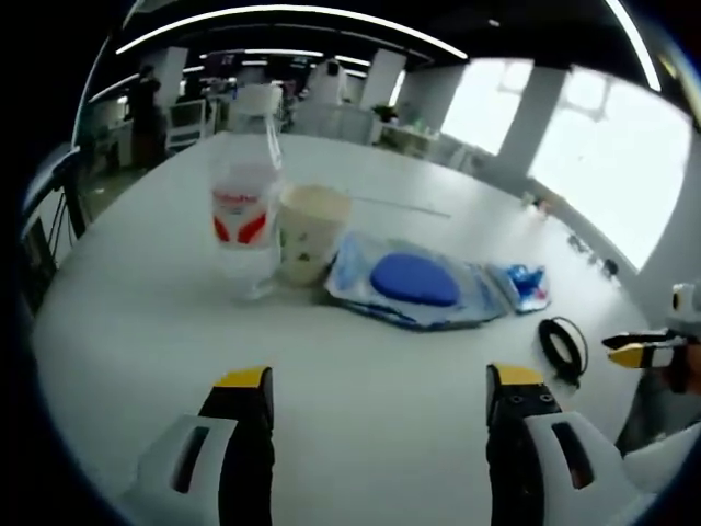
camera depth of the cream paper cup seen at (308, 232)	18.6 centimeters
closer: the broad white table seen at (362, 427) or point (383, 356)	The broad white table seen at (362, 427)
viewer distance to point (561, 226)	117.2 centimeters
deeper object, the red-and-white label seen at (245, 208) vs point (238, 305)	Point (238, 305)
